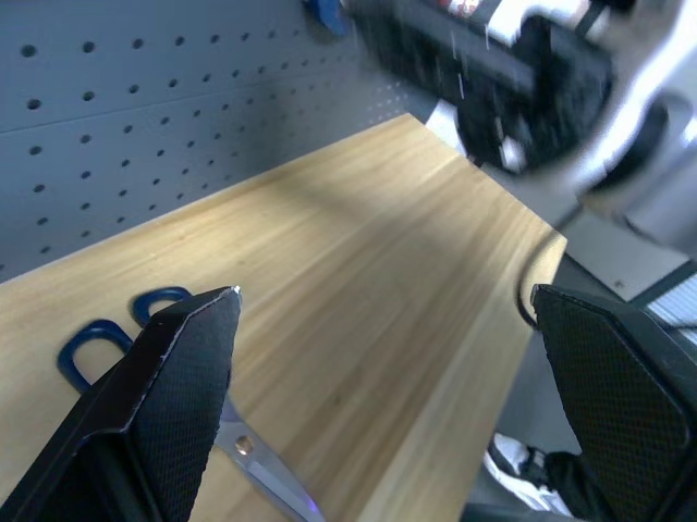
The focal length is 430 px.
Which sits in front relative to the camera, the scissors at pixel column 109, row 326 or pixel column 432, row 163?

scissors at pixel column 109, row 326

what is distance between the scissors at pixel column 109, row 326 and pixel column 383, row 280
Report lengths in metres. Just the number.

0.214

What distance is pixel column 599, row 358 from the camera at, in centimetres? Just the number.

7.6

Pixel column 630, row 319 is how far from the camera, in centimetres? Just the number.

7.4

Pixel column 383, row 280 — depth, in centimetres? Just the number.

37.5

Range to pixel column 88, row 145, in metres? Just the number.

0.239

